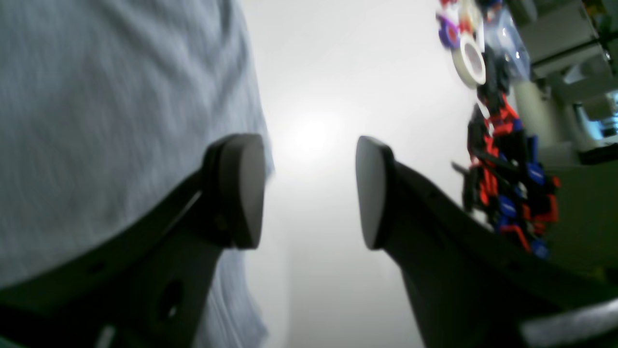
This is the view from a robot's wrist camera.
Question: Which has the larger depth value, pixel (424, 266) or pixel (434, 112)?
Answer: pixel (434, 112)

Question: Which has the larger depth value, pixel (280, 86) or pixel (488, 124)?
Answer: pixel (488, 124)

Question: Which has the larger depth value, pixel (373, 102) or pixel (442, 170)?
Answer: pixel (442, 170)

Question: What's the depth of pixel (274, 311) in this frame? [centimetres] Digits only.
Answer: 24.5

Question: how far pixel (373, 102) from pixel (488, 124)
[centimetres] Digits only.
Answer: 34.4

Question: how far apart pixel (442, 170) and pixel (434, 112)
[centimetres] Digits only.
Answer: 11.1

